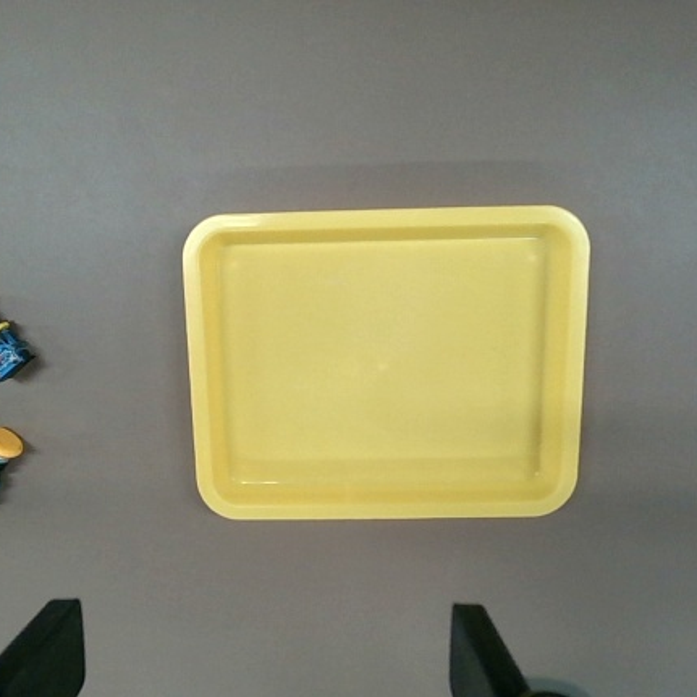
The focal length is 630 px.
Operator: Would moving the gripper 30 centimetres in its pointing direction leave it still before the yellow tray at column 385, row 356? Write 1 for yes and 0 for no.
Robot: 1
Operator: How far apart sideways are the gripper tips and the yellow tray at column 385, row 356, and in what direction? A rough figure will do. Spell it out.
Robot: right eight centimetres
Operator: From the wrist camera's point of view, how high or low is the yellow tray at column 385, row 356 relative to the gripper's aim? A rough figure will do. Spell it out.
Robot: up four centimetres
